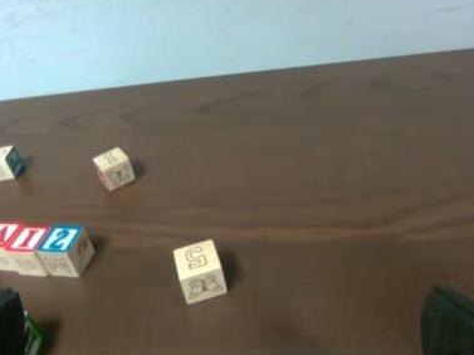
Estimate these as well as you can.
TCP approach offset of the pale block near column 112, row 163:
0.31 meters
the red-edged block near column 23, row 248 z distance from camera:
0.33 meters
the red-edged block near column 23, row 248 lateral offset relative to the gripper:
left: 0.16 meters
lateral correction for the pale block near column 112, row 163:
left
